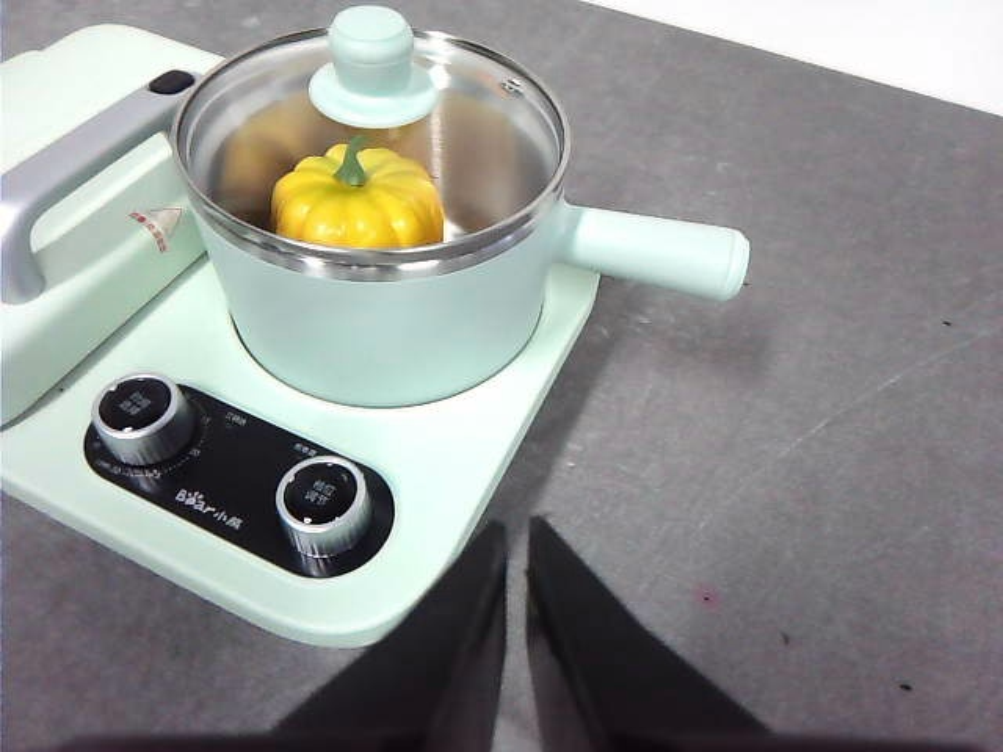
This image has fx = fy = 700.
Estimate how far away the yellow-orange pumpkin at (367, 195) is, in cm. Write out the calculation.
Real span ≈ 7.7 cm
Edge pixels: (271, 195), (438, 195)
Span in the image = 438 - 271 = 167 px
Distance from the camera = focal length × real span / span in the image = 700 × 7.7 / 167 = 32.3 cm
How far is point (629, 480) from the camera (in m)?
0.366
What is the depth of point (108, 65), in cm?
40.5
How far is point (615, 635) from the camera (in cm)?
8.3
